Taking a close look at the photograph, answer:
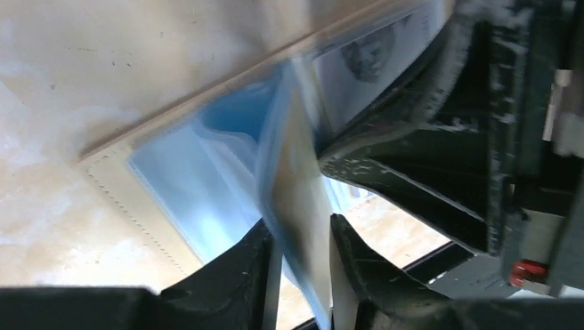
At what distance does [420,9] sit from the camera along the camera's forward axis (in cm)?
16.0

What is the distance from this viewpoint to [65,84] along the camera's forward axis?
12.0 centimetres

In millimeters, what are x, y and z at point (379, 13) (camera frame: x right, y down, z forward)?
(35, -60, 153)

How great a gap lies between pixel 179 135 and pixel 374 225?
135 millimetres

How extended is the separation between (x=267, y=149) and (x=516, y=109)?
0.074 meters

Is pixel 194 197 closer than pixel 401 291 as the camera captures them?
No

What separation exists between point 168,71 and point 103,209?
0.060 metres

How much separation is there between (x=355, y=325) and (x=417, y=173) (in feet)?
0.225

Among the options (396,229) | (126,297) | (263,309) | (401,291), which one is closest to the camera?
(126,297)

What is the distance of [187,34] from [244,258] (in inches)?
3.01

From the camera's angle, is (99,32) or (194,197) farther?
(194,197)

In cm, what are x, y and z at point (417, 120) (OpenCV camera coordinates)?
(3.1, -1.1, 9.6)

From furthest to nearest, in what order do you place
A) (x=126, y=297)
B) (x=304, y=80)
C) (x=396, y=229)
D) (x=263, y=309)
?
(x=396, y=229), (x=304, y=80), (x=263, y=309), (x=126, y=297)

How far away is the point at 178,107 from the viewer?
0.139m

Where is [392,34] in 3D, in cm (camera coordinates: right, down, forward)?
(4.2, -5.4, 16.0)

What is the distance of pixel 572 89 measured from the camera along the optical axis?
5.3cm

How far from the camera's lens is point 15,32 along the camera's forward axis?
108 mm

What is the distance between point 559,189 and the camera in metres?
0.087

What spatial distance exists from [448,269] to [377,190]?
7.59 inches

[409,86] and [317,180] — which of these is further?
[317,180]

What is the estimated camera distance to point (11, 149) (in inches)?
4.85

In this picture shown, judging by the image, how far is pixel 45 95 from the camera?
0.119m

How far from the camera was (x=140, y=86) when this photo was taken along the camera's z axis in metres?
0.130
